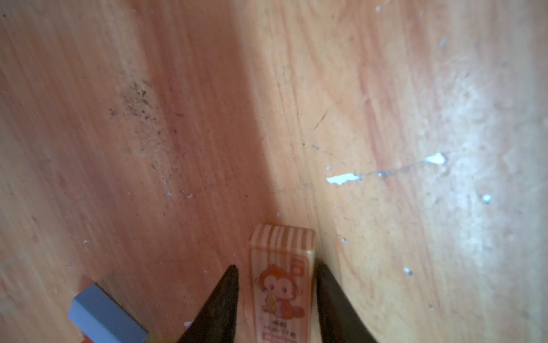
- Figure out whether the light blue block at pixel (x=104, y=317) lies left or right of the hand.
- It's left for the light blue block at pixel (x=104, y=317).
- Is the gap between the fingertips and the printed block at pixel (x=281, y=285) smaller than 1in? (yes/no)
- yes
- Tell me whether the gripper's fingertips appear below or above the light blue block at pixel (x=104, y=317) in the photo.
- The gripper's fingertips appear above the light blue block at pixel (x=104, y=317) in the photo.
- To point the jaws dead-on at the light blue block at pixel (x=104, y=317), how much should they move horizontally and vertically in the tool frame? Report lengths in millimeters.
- To line the gripper up with the light blue block at pixel (x=104, y=317) in its own frame, it should move 129mm to the left and 70mm down.
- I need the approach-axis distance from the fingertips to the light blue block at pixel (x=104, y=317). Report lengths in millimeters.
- Approx. 17mm.
